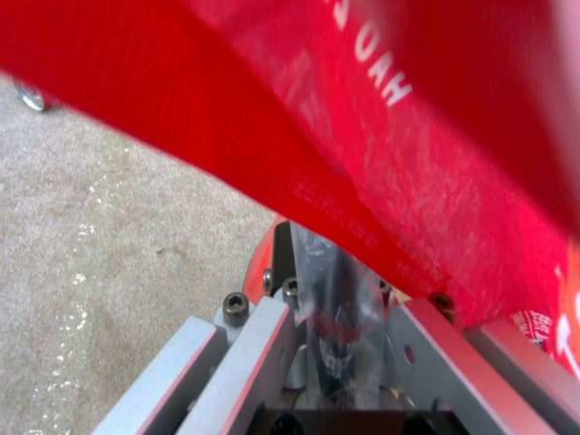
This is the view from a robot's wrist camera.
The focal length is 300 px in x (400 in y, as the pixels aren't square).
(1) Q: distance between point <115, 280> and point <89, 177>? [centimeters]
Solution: Around 14.3 centimeters
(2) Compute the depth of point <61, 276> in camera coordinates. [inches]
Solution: Around 14.6 inches
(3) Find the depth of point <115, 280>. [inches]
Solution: Around 15.0 inches
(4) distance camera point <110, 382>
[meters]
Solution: Around 0.323 meters
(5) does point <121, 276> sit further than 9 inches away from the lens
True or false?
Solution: True
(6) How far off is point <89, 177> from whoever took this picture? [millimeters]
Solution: Around 440 millimeters
